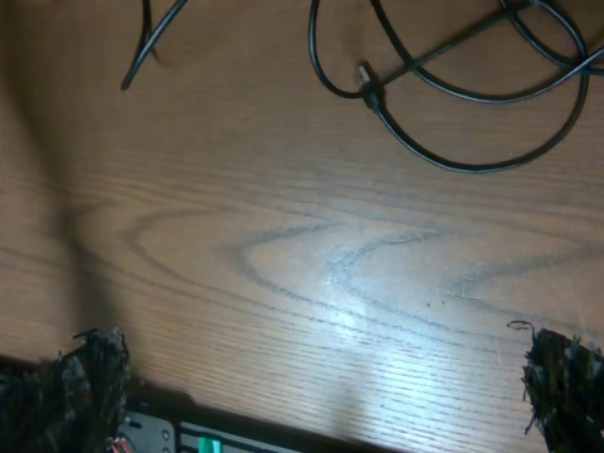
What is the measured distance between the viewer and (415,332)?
1.081 feet

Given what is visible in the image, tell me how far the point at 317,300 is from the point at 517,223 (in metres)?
0.169

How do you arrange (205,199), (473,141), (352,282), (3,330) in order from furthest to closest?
(3,330)
(205,199)
(352,282)
(473,141)

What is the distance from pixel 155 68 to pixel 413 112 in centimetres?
22.6

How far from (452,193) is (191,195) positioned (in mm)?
223

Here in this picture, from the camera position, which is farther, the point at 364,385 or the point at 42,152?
the point at 42,152

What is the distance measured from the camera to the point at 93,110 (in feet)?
1.272

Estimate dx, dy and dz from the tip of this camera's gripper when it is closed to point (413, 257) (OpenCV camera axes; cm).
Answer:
(8.5, -1.0, 22.4)

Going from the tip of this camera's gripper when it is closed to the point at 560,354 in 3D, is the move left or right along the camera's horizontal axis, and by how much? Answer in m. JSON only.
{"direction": "right", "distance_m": 0.050}

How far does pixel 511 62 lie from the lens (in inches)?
10.78

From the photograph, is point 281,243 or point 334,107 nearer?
point 334,107

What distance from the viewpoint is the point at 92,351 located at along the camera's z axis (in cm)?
8.7

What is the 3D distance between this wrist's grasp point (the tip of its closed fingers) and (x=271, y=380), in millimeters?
308

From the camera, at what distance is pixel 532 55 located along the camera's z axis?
269 millimetres

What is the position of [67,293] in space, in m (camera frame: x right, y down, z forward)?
(-0.250, 0.072, 0.441)

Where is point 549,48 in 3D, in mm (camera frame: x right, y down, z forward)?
(165, -119, 265)

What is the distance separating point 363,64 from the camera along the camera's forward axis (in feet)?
1.000

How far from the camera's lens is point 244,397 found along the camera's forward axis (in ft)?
1.291

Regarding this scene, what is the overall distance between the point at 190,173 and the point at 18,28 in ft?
0.749

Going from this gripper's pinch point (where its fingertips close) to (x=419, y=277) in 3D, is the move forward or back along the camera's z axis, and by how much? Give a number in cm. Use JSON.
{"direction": "forward", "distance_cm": 22.6}

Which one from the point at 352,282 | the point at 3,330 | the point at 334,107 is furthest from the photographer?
the point at 3,330

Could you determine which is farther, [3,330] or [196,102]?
[3,330]

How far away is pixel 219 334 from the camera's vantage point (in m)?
0.390

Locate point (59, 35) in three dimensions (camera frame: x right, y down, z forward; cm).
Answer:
(-22.6, -17.8, 38.5)

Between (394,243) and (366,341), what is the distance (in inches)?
3.50

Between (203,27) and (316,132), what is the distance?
5.16 inches

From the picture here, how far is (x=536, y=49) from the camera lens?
26.8 centimetres
